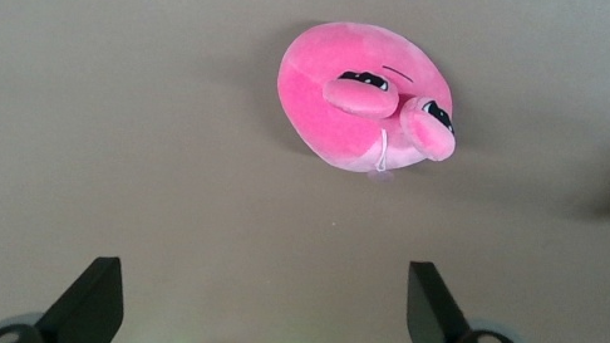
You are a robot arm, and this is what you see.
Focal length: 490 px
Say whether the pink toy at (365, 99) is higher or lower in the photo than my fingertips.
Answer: The pink toy at (365, 99) is higher in the photo.
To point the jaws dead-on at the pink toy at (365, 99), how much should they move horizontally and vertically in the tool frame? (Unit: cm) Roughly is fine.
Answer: It's 7 cm right and 5 cm up in the gripper's frame.
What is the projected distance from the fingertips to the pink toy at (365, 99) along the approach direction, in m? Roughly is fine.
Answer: Roughly 0.25 m.
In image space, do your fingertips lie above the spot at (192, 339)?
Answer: Yes.
